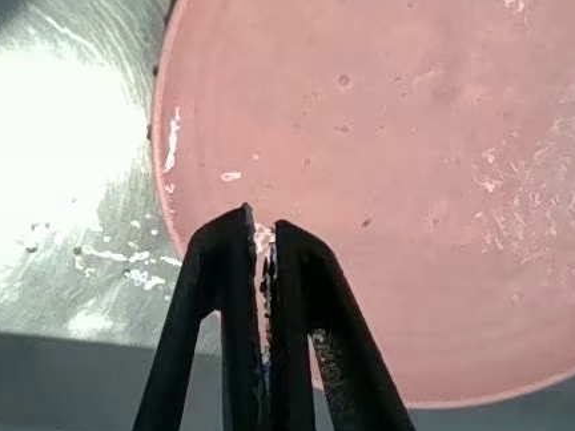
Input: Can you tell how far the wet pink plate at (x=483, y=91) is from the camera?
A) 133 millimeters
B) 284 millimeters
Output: B
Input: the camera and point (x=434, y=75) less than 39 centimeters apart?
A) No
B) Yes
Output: B
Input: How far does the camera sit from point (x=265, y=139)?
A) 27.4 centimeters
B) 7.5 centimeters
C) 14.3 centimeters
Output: A
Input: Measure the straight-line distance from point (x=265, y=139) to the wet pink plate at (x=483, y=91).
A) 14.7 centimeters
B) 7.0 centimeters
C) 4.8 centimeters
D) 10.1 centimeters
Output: B
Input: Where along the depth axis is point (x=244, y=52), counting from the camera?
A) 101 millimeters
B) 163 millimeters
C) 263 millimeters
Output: C
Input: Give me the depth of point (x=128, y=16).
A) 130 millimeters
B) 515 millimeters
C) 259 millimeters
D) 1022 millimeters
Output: C
